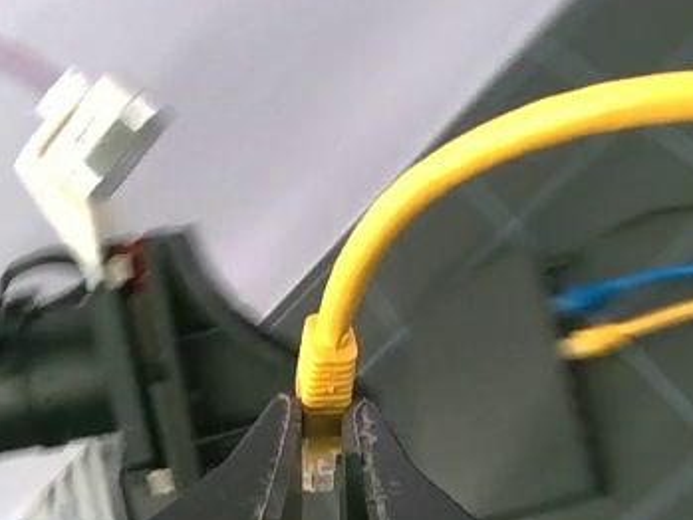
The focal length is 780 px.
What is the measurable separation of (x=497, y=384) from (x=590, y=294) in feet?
0.26

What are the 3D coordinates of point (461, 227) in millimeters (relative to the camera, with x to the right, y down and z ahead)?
(83, -23, 570)

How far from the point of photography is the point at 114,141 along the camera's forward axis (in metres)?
0.29

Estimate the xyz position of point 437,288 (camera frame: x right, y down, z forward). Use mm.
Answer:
(65, 21, 559)

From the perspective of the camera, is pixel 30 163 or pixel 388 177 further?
pixel 388 177

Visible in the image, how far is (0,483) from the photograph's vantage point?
0.74m

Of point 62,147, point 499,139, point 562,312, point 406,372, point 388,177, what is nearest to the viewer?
point 499,139

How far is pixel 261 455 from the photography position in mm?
112

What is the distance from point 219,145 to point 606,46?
294 mm

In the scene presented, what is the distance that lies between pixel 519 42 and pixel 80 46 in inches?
12.90

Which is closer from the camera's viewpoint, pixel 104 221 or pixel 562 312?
pixel 104 221

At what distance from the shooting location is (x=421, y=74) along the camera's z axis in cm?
65.1

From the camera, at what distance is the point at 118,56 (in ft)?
1.80

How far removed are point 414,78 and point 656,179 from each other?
23.4cm

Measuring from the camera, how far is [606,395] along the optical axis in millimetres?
443

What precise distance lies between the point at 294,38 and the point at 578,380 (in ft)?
1.06

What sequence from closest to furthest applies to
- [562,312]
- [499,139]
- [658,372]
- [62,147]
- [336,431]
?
[499,139] < [336,431] < [62,147] < [658,372] < [562,312]

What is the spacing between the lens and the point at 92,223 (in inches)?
11.15

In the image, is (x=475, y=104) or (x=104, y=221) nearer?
(x=104, y=221)

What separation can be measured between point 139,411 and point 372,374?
29.8 centimetres

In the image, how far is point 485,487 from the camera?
0.44 meters

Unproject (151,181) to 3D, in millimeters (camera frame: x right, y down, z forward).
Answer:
(-152, -60, 612)

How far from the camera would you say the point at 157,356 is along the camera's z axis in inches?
11.30
